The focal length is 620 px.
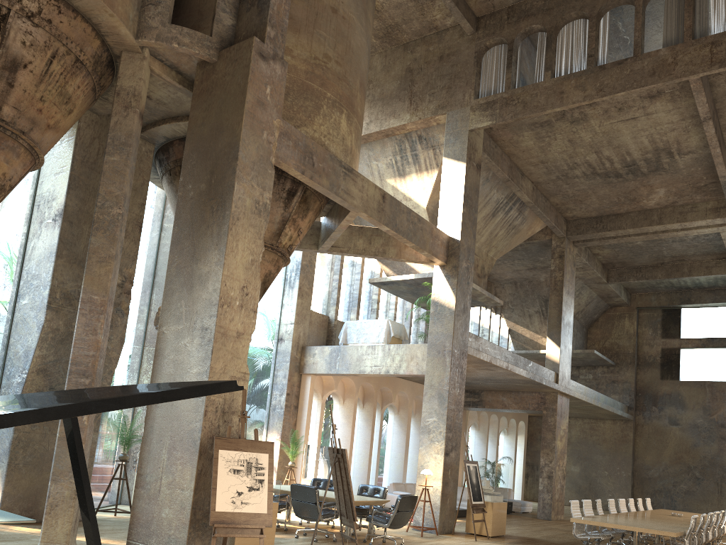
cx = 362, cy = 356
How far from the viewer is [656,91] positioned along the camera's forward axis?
1278 centimetres

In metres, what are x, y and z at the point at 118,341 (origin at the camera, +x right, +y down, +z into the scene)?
(-3.97, -0.24, 10.09)

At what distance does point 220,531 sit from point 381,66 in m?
13.2

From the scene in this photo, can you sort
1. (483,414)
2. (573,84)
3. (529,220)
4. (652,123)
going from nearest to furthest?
(573,84) → (652,123) → (529,220) → (483,414)

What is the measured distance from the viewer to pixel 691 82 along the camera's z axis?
1153cm

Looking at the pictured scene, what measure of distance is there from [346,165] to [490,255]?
9.53m

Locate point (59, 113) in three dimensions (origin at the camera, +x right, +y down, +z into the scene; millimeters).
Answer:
(-3850, -3092, 7914)

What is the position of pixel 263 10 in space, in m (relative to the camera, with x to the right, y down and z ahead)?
(-1.28, -4.45, 8.03)

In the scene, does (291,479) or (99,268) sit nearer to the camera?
(99,268)

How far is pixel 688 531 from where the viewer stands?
32.3 feet

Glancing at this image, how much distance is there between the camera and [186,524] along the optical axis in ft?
22.6

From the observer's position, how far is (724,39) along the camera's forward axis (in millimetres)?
11062

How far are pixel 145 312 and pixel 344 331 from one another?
27.0 meters

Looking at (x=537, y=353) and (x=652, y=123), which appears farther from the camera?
(x=537, y=353)

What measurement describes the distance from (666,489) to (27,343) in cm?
2433

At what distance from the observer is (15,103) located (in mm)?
7322

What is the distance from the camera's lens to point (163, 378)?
7.60m

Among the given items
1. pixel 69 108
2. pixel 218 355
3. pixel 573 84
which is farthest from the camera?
pixel 573 84

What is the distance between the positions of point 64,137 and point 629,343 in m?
23.8

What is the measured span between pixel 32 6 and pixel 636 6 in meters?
10.8

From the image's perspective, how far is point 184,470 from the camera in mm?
7076

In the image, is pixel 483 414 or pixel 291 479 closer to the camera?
pixel 291 479

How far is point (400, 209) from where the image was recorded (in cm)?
1208
